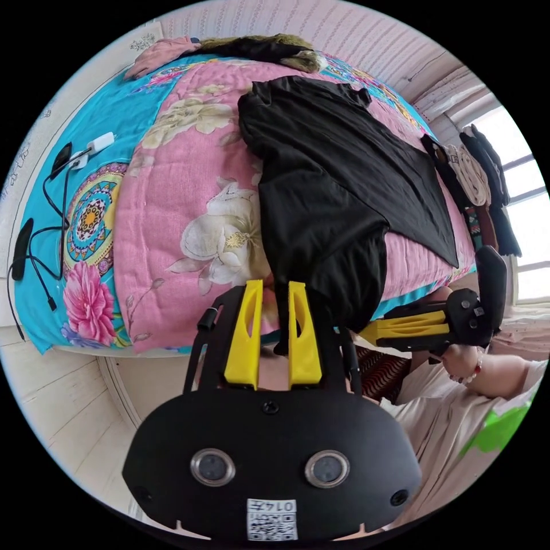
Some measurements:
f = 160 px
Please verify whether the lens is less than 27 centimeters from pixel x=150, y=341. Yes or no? yes
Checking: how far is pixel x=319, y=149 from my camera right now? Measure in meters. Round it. 0.20 meters
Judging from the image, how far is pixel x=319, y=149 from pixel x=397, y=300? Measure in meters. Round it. 0.35 meters
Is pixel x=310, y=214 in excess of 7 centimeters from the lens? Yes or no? yes
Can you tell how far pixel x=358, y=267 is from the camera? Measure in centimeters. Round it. 21 centimeters
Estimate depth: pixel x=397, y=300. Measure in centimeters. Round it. 31 centimeters
